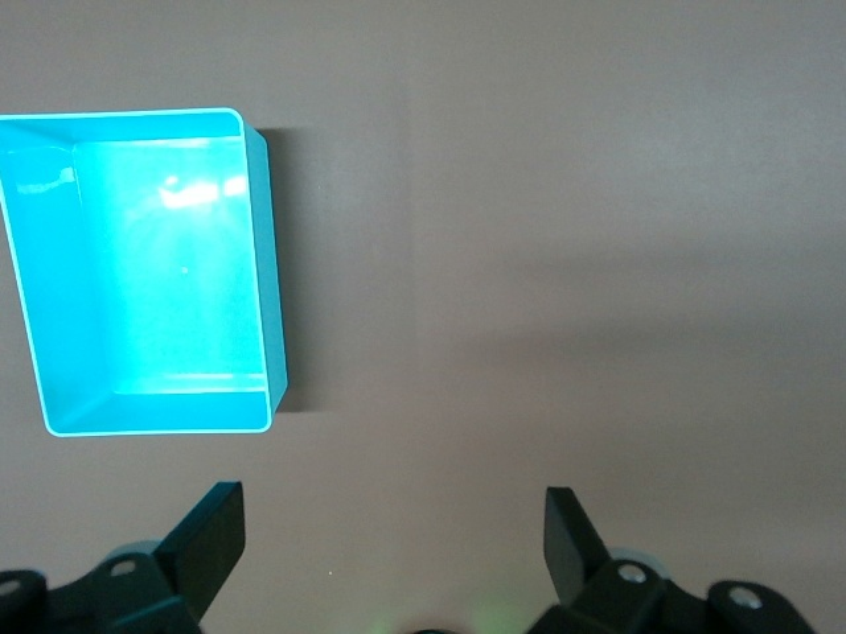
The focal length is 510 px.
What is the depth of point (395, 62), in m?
0.550
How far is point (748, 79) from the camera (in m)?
0.554
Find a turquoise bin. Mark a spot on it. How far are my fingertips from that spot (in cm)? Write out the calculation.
Where the fingertips would meet: at (395, 516), depth ≈ 16.4 cm
Turquoise bin: at (139, 214), depth ≈ 58.3 cm
Ahead = object depth − fingertip depth = 58.3 − 16.4 = 41.9 cm
Right of the fingertips ≈ -32.0 cm
Down from the fingertips ≈ -18.6 cm
Straight-line distance = √(ahead² + right² + down²) = √(41.9² + (-32.0)² + (-18.6)²) = 55.9 cm
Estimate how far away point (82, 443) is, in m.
0.644
